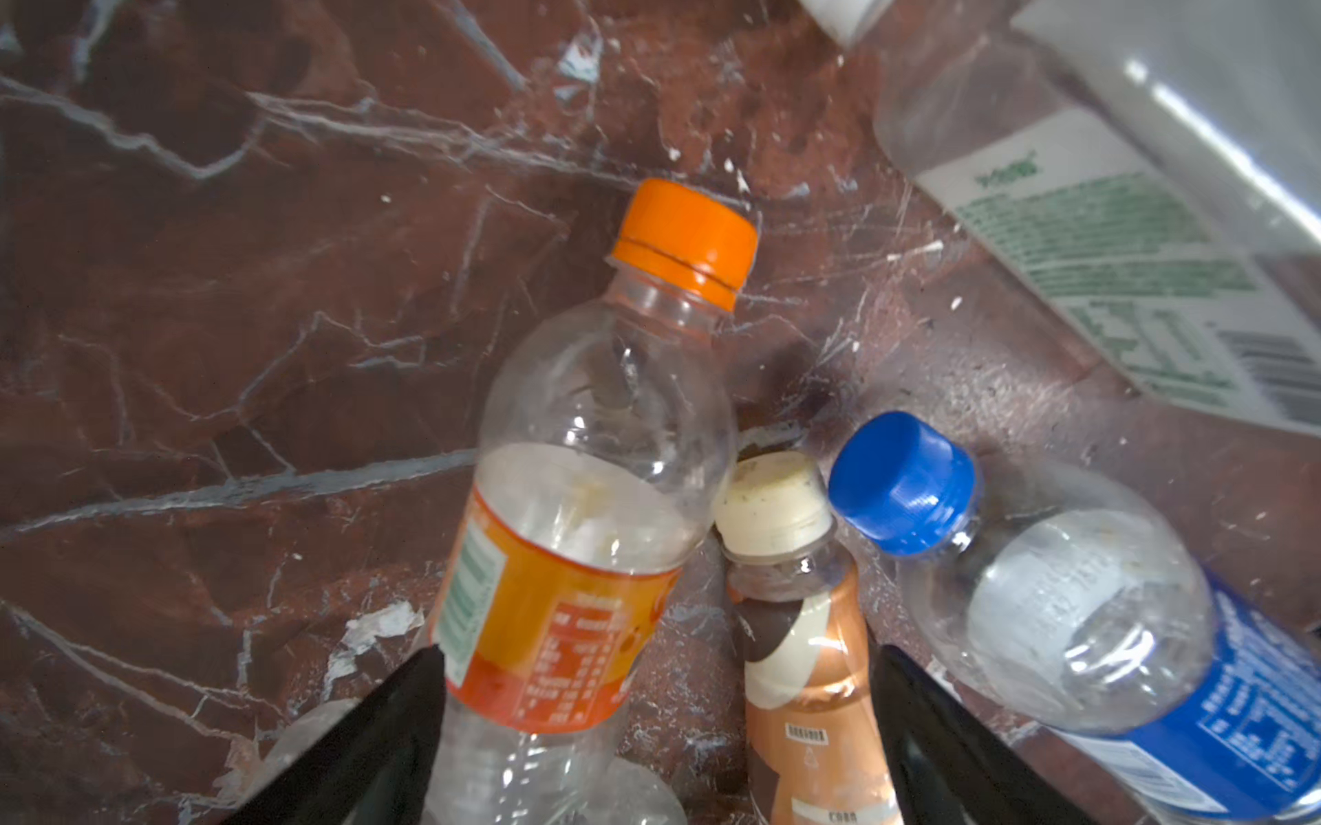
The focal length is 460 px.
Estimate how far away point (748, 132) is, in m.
0.128
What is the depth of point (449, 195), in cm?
13.3
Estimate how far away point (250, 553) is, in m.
0.161
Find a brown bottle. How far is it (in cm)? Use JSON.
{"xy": [819, 775], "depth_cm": 12.0}
